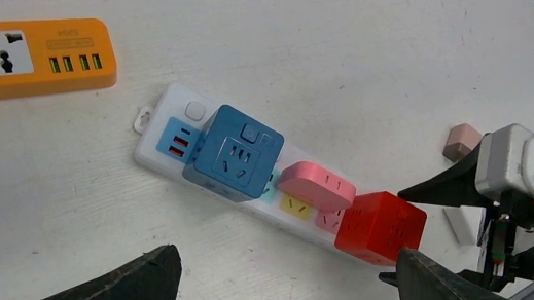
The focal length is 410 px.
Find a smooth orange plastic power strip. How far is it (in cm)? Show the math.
Pixel: (72, 53)
Edges: (43, 21), (49, 93)
Size in pixels = √((49 - 43)² + (93 - 21)²) = 72 px
Actual size ≈ 5.5 cm
Depth = focal length · actual size / size in pixels = 410 · 5.5 / 72 = 31.3 cm
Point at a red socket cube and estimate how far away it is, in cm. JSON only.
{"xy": [381, 223], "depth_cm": 37.7}
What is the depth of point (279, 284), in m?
0.425
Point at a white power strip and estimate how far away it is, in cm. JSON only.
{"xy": [181, 104], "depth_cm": 36.2}
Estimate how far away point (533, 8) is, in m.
0.640
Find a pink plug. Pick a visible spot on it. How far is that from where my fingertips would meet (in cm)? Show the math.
Where the fingertips would meet: at (286, 256), depth ≈ 14.9 cm
Pink plug: at (305, 181), depth ≈ 35.5 cm
Ahead = object depth - fingertip depth = 35.5 - 14.9 = 20.6 cm
Right of the fingertips ≈ 0.9 cm
Down from the fingertips ≈ -4.3 cm
Total distance = √(ahead² + right² + down²) = √(20.6² + 0.9² + (-4.3)²) = 21.1 cm
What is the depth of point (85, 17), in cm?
36.0
